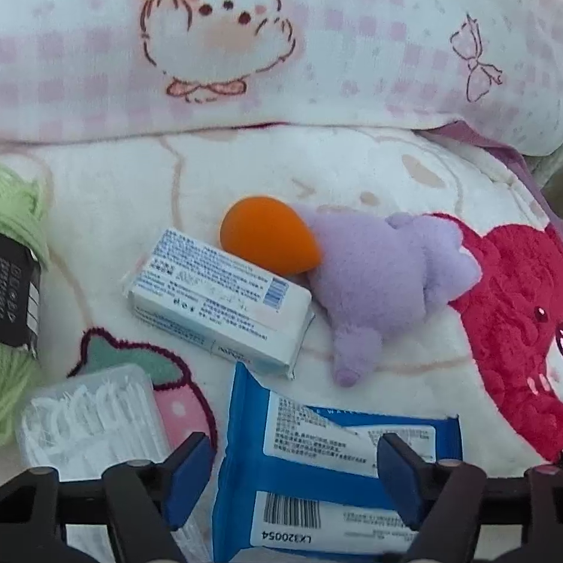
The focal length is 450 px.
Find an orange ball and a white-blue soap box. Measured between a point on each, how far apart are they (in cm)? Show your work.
Orange ball: pixel (268, 231), depth ≈ 20.9 cm
White-blue soap box: pixel (221, 298), depth ≈ 19.7 cm
Offset across the image ≈ 3.9 cm
Depth offset = 20.9 - 19.7 = 1.2 cm
Total distance = √(offset across the image² + depth offset²) = √(3.9² + 1.2²) = 4.1 cm
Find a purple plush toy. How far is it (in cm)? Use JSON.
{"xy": [381, 280], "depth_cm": 21.6}
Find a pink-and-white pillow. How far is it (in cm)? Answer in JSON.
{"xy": [250, 51], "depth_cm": 23.2}
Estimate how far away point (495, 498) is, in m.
0.083
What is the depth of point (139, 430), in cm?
16.1
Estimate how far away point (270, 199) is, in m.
0.215
